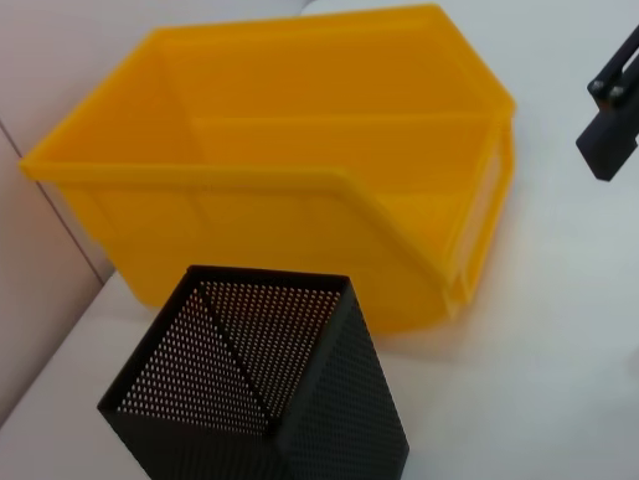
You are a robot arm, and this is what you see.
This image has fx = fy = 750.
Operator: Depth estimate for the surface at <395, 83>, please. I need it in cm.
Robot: about 42 cm
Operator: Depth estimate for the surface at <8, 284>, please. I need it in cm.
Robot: about 44 cm
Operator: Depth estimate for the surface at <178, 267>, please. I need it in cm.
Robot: about 41 cm
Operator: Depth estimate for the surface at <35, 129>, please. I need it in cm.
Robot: about 45 cm
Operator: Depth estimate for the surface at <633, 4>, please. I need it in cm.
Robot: about 57 cm
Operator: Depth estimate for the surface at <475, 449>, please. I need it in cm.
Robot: about 33 cm
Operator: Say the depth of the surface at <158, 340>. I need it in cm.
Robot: about 29 cm
